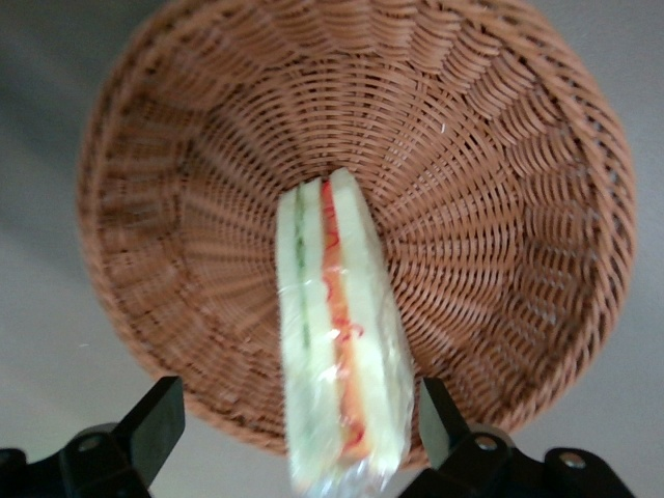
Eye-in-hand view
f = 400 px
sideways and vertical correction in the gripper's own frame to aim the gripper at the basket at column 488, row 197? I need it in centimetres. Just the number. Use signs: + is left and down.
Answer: -9.9, -7.3
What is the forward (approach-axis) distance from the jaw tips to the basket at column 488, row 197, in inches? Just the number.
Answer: 2.9
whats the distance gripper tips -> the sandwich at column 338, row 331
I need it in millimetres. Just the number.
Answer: 32
